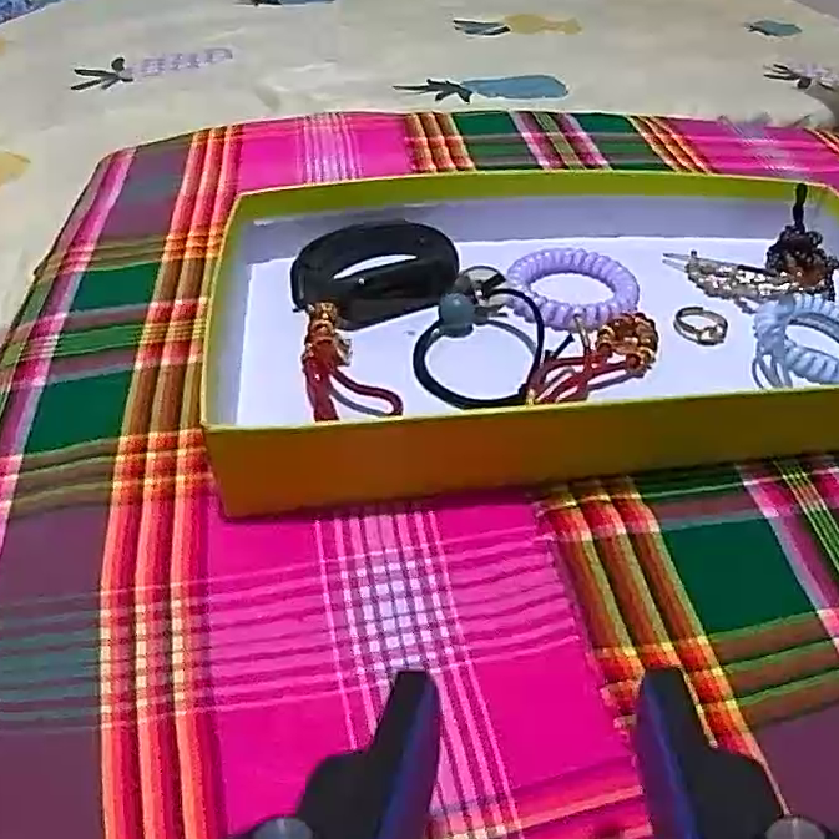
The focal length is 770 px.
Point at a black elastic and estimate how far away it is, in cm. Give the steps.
Position in the image: (327, 269)
Edge pixels: (292, 294), (455, 249)
Span in pixels = sqrt((455 - 292)**2 + (294 - 249)**2) = 169 px
Actual span ~ 6.4 cm
Depth = focal length * actual span / span in pixels = 770 * 6.4 / 169 = 29.2 cm
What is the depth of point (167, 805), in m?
0.15
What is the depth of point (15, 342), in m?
0.25
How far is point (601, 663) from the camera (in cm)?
19.1
